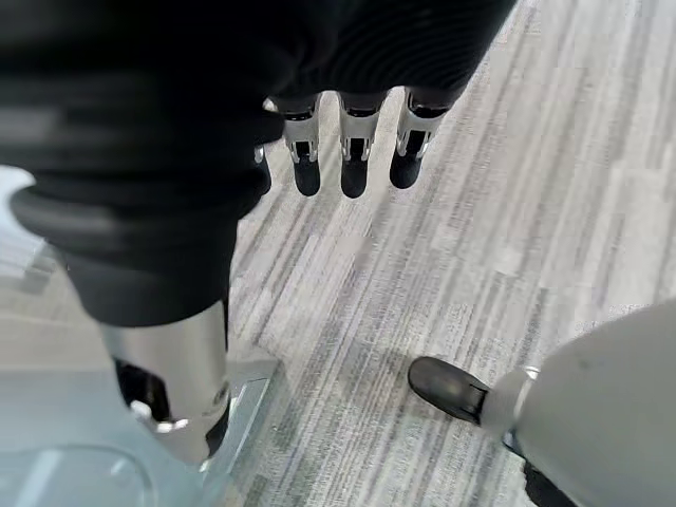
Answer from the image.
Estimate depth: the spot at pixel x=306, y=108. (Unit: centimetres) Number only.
13.0
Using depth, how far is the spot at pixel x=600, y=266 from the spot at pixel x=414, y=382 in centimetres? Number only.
33.5
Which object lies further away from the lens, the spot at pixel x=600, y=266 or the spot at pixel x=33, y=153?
spot at pixel x=600, y=266
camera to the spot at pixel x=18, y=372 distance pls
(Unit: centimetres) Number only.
17.2
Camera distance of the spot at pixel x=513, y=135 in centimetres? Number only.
59.3
